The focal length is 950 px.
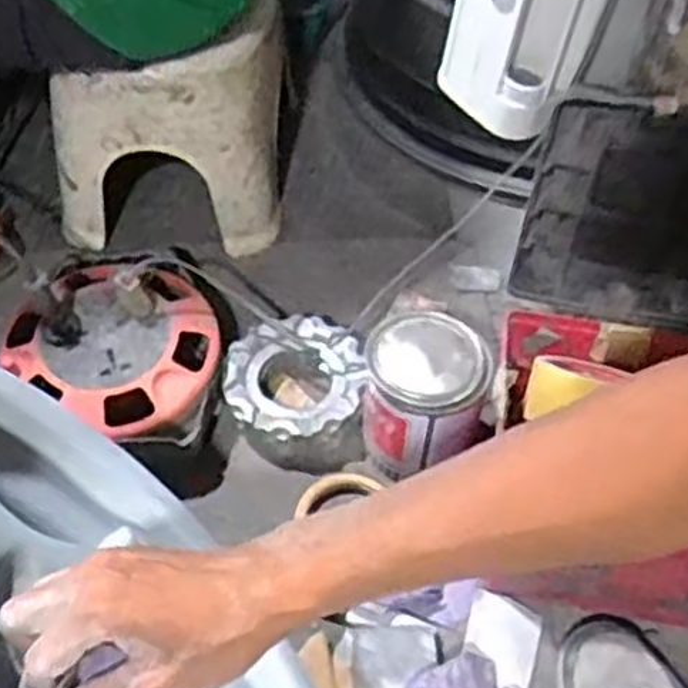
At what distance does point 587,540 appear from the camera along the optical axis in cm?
39.4

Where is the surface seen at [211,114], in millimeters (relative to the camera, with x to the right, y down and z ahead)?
(-126, -214, 898)

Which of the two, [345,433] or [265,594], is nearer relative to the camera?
[265,594]

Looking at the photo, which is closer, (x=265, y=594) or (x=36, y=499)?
(x=265, y=594)

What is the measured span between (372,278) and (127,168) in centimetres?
29.4

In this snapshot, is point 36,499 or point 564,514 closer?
point 564,514

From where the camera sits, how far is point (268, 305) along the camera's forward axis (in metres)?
0.98

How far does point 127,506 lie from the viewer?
2.120 ft

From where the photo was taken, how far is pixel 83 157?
0.93 m

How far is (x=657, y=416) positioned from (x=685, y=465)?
0.071 feet

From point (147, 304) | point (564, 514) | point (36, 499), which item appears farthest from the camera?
point (147, 304)

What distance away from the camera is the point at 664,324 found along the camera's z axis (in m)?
0.79

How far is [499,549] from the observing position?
40.0 centimetres

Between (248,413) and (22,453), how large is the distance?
25.8 centimetres

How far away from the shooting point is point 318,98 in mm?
1180

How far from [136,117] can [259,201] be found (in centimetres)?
14.9

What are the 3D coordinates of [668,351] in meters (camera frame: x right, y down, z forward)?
(0.263, 0.008, 0.782)

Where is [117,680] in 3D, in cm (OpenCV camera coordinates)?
(-10.8, 16.0, 43.6)

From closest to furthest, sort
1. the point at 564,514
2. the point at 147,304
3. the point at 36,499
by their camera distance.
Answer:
the point at 564,514
the point at 36,499
the point at 147,304

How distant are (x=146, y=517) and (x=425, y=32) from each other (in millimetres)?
600

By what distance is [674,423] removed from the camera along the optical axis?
375 millimetres

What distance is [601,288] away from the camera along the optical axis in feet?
2.57

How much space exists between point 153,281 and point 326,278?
0.647ft
